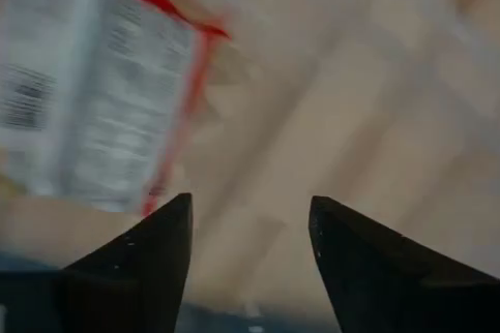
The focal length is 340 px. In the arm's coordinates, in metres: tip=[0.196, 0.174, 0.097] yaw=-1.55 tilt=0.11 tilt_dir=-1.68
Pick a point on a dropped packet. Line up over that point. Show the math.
Dropped packet: at (84, 98)
Where the gripper would land: (222, 118)
Offset right in the picture ≈ -0.085 m
Offset up in the picture ≈ 0.017 m
Picture right, in the arm's axes = (cos(yaw), sin(yaw)) = (cos(-1.55), sin(-1.55)) = (0.021, -1.000)
Picture up, in the arm's axes = (-sin(yaw), cos(yaw)) = (1.000, 0.021)
Move = offset right × picture right + offset up × picture up = -0.085 × (0.021, -1.000) + 0.017 × (1.000, 0.021) = (0.015, 0.085) m
New position = tip + move = (0.196, 0.174) + (0.015, 0.085) = (0.211, 0.259) m
Distance to move = √(0.015² + 0.085²) = 0.086 m
Lined up before the move (within 0.02 m)? 0.086 ≥ 0.02, so no
